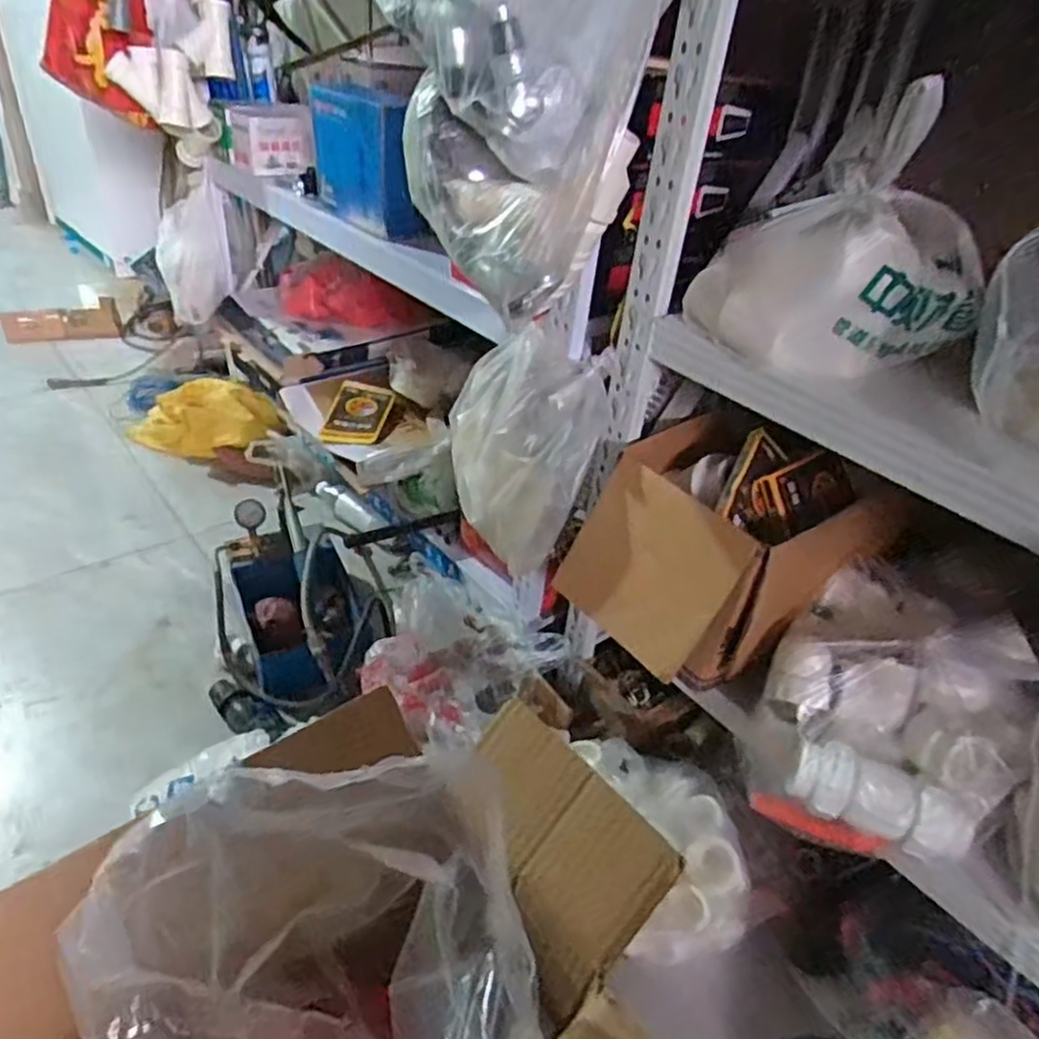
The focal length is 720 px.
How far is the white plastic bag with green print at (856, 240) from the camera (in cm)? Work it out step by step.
Endpoints: (915, 79), (913, 360)
True size ≈ 27.3 cm
Apparent size = √((915 − 913)² + (360 − 79)²) = 281 px
Depth = focal length × true size ÷ apparent size = 720 × 27.3 ÷ 281 = 70.0 cm
